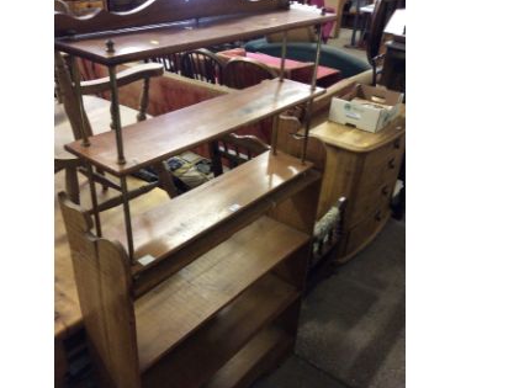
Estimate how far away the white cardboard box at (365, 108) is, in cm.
221.1
